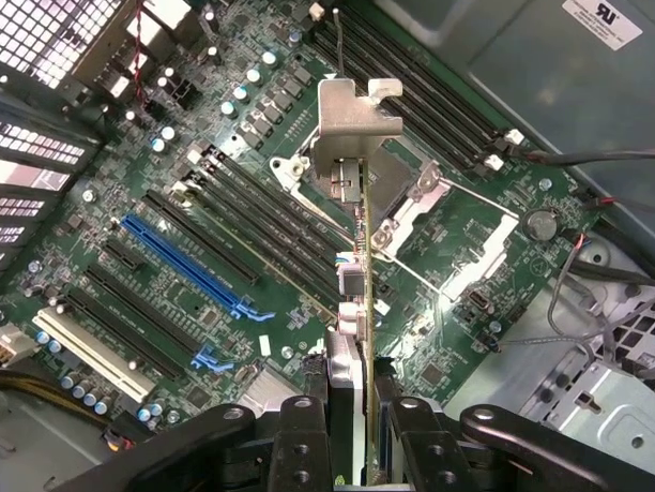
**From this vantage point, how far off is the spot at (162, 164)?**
272 mm

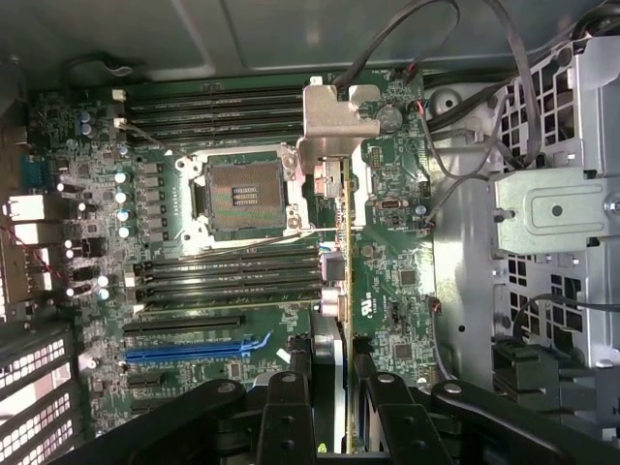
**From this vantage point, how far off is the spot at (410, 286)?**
299 mm

